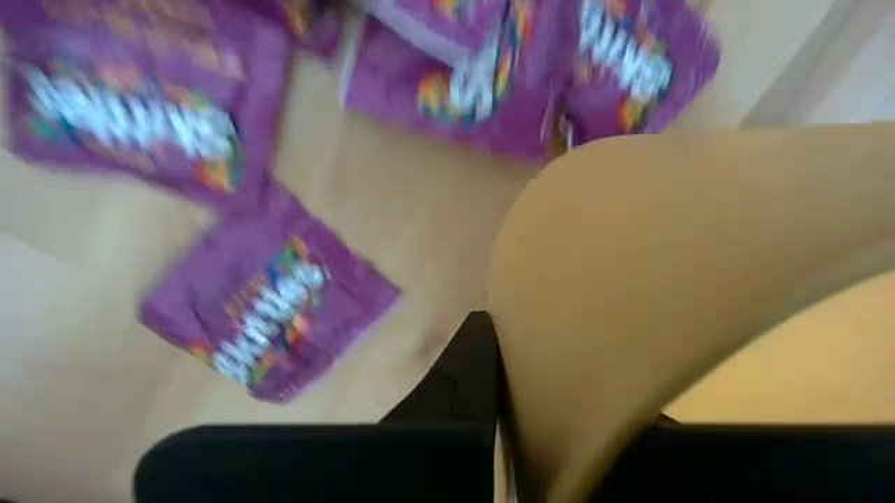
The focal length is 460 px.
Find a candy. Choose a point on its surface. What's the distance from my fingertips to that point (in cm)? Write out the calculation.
Where the fingertips would meet: at (493, 335), depth ≈ 11.0 cm
Candy: at (269, 299), depth ≈ 17.4 cm
Forward = object depth - fingertip depth = 17.4 - 11.0 = 6.4 cm
Right of the fingertips ≈ -8.0 cm
Down from the fingertips ≈ -0.2 cm
Straight-line distance = √(forward² + right² + down²) = √(6.4² + (-8.0)² + (-0.2)²) = 10.2 cm
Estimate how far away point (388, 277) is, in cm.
18.6
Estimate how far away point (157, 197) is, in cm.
16.3
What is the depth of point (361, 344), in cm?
19.5
